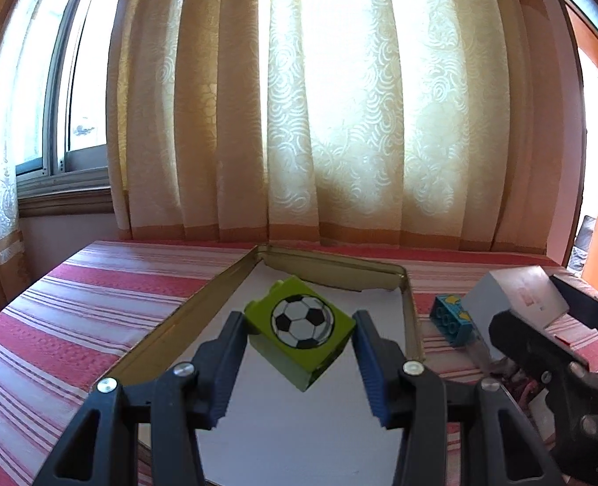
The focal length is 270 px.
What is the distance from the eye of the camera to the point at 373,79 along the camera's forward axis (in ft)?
1.244

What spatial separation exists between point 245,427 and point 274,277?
0.211m

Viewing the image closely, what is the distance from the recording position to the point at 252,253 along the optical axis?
337 millimetres

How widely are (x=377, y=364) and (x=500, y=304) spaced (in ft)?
0.226

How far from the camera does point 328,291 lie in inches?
13.39

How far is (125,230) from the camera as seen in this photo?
47.8 cm

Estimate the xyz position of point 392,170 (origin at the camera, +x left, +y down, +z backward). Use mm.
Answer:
(-163, -127, -441)

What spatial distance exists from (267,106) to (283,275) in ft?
0.885

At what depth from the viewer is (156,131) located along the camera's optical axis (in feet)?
1.290

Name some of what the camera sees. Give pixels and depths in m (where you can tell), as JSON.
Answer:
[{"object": "small blue studded toy brick", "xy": [452, 320], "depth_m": 0.251}, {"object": "black-and-white football", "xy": [302, 331], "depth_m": 0.104}, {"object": "red-and-white striped cloth", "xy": [86, 300], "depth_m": 0.269}, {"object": "shallow gold-rimmed rectangular tin tray", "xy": [407, 300]}]

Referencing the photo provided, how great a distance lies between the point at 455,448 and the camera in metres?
0.128

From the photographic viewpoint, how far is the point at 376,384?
0.076 metres

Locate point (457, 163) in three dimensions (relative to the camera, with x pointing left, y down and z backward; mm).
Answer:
(-304, -154, -437)

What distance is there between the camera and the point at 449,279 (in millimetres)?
396

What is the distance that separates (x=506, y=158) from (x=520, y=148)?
51 millimetres

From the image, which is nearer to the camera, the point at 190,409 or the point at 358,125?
the point at 190,409

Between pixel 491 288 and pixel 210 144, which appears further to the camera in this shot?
pixel 210 144

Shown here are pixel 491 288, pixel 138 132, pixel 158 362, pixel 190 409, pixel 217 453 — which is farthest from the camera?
pixel 138 132
